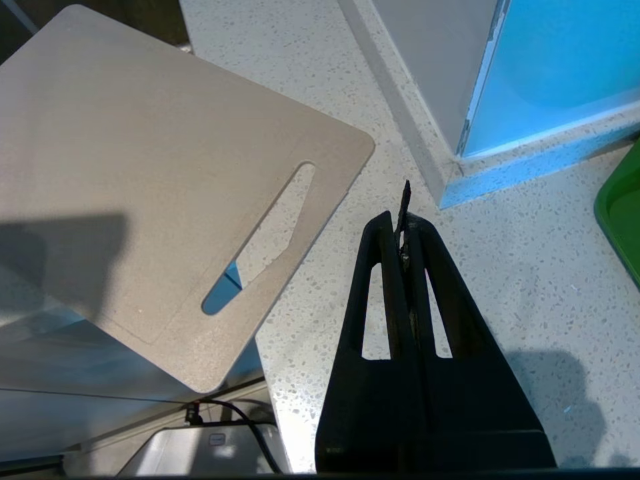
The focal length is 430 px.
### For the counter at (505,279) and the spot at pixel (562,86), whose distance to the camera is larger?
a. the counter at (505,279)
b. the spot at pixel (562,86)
a

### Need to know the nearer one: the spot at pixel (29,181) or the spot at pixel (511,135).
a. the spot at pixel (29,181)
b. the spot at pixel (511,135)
b

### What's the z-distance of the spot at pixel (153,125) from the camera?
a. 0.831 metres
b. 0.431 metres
b

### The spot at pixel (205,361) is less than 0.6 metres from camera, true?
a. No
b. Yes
b

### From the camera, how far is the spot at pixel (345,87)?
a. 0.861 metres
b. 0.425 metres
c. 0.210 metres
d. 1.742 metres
b

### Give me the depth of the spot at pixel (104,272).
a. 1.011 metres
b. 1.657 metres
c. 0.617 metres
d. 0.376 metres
d

